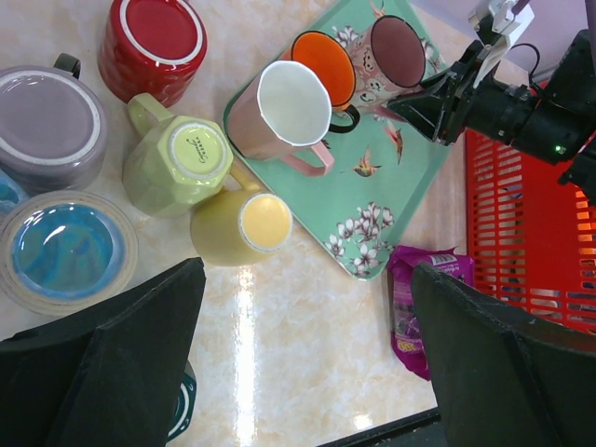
(1) Along the approach axis only, how far from the fingertips to the black handle seen at (67,62)? Reply in plain English.
Solution: Moving straight along its axis, the tool tip reaches the level of the black handle seen at (67,62) after 0.209 m.
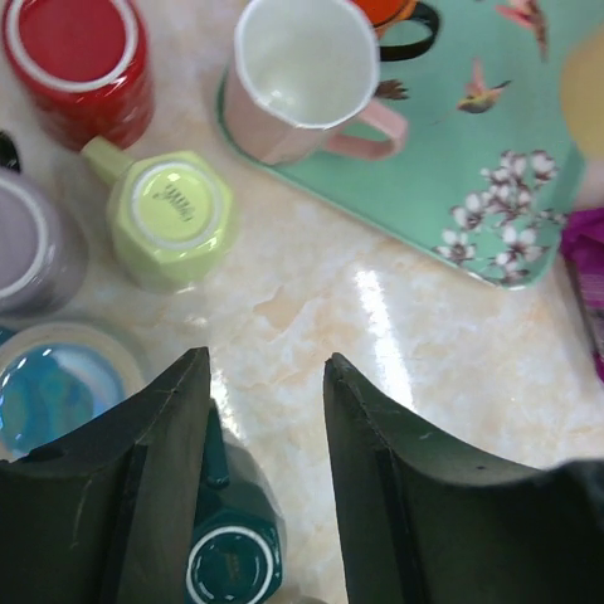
(2) Along the approach axis only, how far from the fingertips to the teal tray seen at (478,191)? Reply in plain English.
Solution: Moving straight along its axis, the tool tip reaches the level of the teal tray after 0.258 m.
